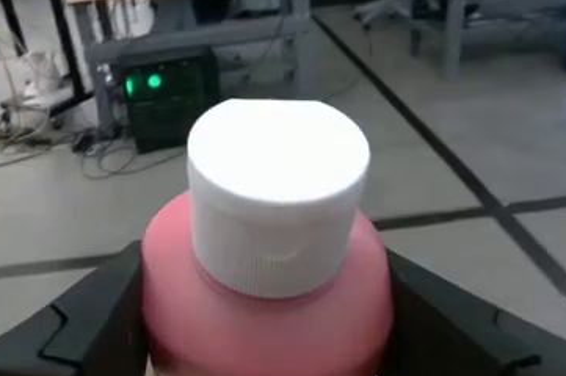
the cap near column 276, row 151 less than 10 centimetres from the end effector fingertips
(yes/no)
yes
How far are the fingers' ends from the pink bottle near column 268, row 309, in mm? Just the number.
27
